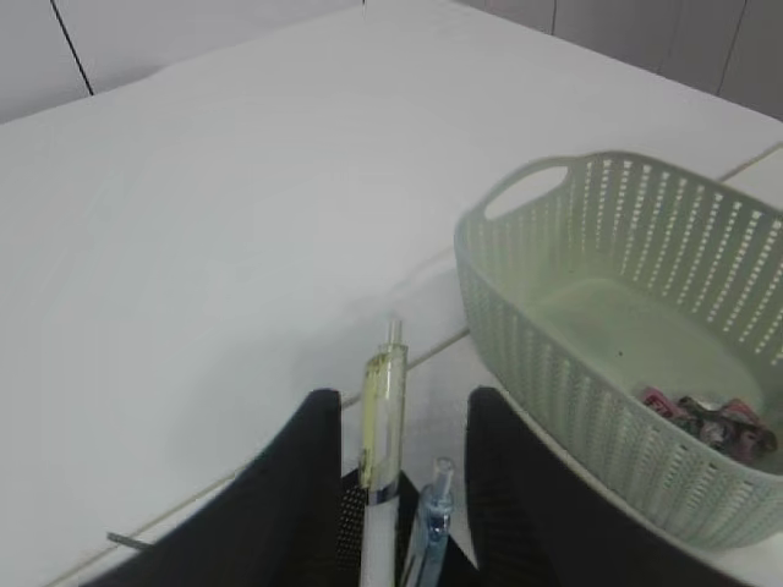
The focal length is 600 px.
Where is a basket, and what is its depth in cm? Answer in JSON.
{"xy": [576, 366], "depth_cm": 26.3}
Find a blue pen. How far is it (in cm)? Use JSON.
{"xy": [431, 502], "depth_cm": 19.0}
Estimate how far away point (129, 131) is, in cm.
65.5
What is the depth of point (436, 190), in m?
0.530
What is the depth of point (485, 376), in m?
0.375
